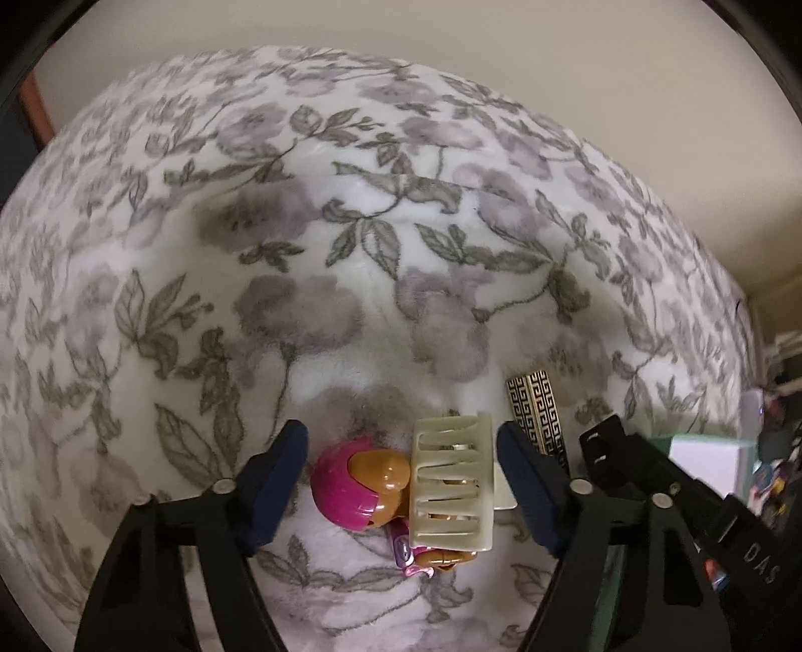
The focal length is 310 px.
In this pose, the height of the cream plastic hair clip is 5.3 cm.
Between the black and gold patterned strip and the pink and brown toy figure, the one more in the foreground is the pink and brown toy figure.
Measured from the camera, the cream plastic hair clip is 9.3 cm away.
